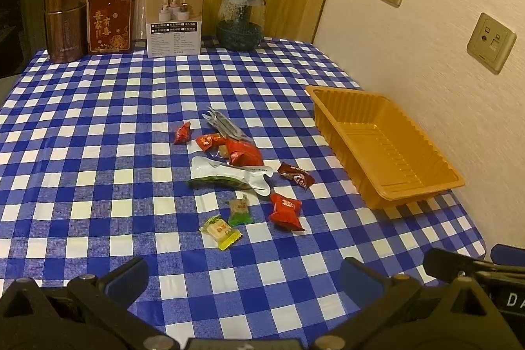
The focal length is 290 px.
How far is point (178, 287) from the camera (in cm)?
29.4
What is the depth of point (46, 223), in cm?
30.8
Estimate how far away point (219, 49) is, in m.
0.720
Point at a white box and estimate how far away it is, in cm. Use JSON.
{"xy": [174, 17], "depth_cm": 59.0}
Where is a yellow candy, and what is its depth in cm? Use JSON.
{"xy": [220, 231], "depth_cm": 34.2}
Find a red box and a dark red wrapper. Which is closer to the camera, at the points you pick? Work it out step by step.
Red box: pixel (110, 23), depth ≈ 57.8 cm
Dark red wrapper: pixel (294, 175), depth ≈ 41.9 cm
Comparison: 41.9 < 57.8
Closer to the camera: dark red wrapper
